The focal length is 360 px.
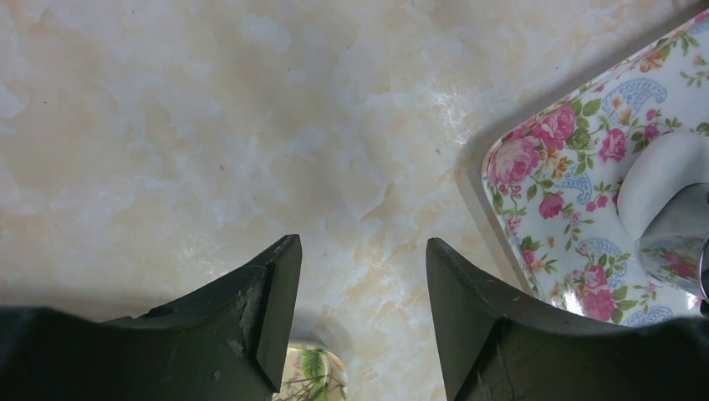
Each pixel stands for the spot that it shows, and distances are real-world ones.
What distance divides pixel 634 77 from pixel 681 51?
32mm

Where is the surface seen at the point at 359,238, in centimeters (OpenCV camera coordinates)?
(-0.1, 2.1, 20.5)

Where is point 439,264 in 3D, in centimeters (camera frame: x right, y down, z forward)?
(2.6, 2.1, 12.1)

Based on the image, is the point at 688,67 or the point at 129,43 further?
the point at 688,67

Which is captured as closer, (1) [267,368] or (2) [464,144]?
(1) [267,368]

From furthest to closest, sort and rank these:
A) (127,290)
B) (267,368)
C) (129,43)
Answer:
(127,290), (129,43), (267,368)

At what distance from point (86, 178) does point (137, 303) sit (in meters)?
0.071

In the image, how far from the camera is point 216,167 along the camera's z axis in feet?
0.614

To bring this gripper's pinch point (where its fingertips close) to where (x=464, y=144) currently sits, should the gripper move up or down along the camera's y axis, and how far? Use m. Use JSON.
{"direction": "up", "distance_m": 0.051}

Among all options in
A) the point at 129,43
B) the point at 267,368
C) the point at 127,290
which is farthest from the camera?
the point at 127,290

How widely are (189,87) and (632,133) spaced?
0.250 m

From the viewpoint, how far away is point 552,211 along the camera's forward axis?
0.215m

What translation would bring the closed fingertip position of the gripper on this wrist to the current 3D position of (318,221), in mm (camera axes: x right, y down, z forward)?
(-23, -8, 51)

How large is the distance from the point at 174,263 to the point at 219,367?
0.146 meters

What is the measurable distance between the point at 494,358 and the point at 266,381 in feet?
0.205

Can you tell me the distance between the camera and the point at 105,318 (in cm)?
19.3

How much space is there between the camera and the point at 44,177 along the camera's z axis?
0.581 ft

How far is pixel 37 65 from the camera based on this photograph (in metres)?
0.168

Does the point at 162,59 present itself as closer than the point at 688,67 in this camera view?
Yes

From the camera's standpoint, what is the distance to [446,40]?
19.1cm

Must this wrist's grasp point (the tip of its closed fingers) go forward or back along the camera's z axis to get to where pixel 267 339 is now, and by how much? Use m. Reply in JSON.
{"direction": "back", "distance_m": 0.050}

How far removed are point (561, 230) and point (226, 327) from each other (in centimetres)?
20.9

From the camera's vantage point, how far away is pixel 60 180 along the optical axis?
178 millimetres

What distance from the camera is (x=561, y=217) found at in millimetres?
216

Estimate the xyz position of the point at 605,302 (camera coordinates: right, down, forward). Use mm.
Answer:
(159, 66, 231)

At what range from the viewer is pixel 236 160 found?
188 millimetres

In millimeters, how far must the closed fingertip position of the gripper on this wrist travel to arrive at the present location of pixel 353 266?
62
